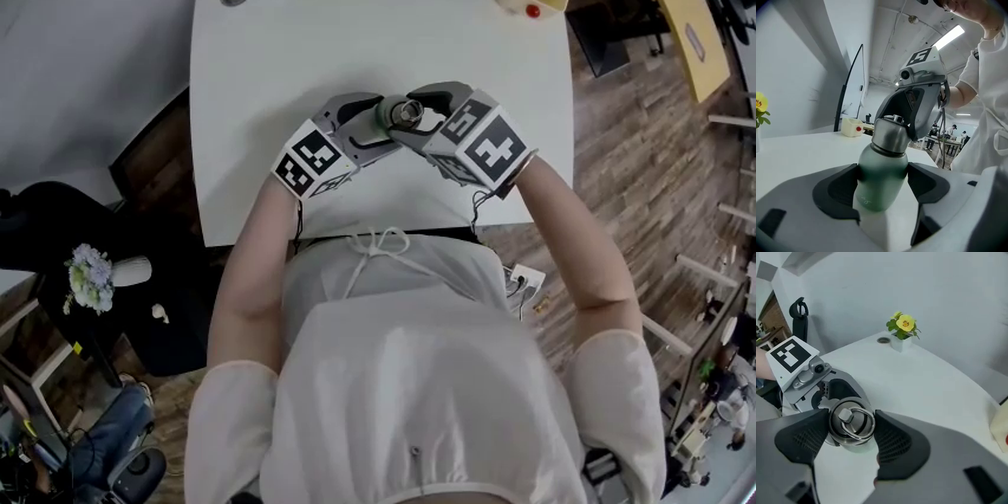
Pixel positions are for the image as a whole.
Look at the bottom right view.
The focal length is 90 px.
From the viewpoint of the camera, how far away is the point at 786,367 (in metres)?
0.093

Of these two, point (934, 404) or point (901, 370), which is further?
point (901, 370)

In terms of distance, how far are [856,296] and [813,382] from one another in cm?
68.4

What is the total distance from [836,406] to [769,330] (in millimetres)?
3665

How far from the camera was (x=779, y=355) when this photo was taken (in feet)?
0.288

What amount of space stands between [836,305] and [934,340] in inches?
31.19

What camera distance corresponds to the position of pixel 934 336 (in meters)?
0.562

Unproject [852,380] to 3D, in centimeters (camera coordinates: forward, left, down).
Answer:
(17.8, 5.7, 0.6)

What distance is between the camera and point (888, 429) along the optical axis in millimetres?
77

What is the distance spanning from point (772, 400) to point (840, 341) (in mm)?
826

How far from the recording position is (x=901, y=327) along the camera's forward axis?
0.295 meters

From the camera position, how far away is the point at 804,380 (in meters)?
0.119

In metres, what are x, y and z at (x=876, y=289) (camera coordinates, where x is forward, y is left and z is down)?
(0.443, -0.004, -0.538)

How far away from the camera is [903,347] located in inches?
15.21

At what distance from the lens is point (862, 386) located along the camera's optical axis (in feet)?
0.953

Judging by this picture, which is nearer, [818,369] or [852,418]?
[852,418]

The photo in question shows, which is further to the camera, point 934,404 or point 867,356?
point 867,356

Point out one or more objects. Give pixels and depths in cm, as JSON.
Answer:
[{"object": "lid", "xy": [851, 421], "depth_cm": 8.8}]
